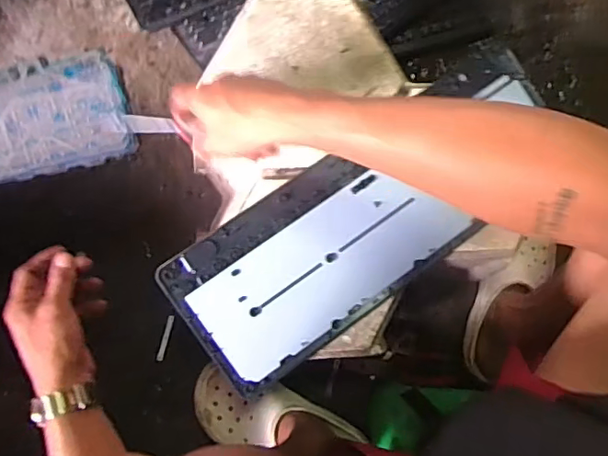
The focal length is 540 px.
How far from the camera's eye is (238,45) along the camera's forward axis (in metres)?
0.58

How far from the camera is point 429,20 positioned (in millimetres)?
814

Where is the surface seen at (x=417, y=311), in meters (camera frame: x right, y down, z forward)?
(0.170, 0.124, 0.806)

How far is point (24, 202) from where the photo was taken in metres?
0.76

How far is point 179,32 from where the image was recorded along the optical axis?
0.73 meters

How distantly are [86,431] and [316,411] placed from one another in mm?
294

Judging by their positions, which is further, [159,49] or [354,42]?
[159,49]

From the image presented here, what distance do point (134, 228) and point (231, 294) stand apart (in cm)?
30.2

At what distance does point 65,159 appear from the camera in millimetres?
761

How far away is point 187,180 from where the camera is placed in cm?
78.9

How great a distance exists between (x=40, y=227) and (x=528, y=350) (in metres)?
0.65

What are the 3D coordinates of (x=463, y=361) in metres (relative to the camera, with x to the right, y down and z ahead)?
(0.236, 0.198, 0.795)

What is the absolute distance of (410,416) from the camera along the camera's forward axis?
0.67m

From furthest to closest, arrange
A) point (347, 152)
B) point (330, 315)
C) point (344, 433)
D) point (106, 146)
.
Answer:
point (106, 146), point (344, 433), point (330, 315), point (347, 152)

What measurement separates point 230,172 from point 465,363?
0.44 m

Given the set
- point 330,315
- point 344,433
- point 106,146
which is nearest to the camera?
point 330,315

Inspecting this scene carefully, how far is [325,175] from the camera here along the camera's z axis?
554 millimetres

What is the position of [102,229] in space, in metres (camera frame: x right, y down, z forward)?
(-0.281, 0.002, 0.781)

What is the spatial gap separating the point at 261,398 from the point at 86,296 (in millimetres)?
262

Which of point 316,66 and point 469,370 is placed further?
point 469,370

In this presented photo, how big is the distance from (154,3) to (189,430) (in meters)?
0.59

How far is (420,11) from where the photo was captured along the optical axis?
80.5cm

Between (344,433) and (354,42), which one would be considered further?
(344,433)
